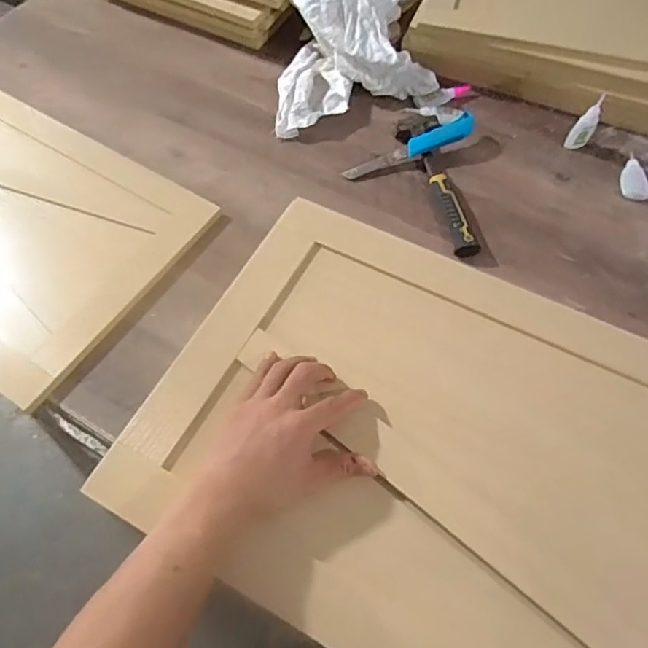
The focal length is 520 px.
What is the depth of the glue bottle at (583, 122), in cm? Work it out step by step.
Edges: (606, 95), (566, 149)
Physical size across the view: about 10.8 cm
Size in the image = sqrt((606 - 566)^2 + (149 - 95)^2) = 67 px
Distance = focal length * physical size / size in the image = 520 * 10.8 / 67 = 83.8 cm
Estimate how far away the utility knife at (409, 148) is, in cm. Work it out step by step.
Edges: (347, 180), (475, 120)
Physical size across the view: about 22.9 cm
Size in the image = sqrt((475 - 347)^2 + (180 - 120)^2) = 141 px
Distance = focal length * physical size / size in the image = 520 * 22.9 / 141 = 84.5 cm
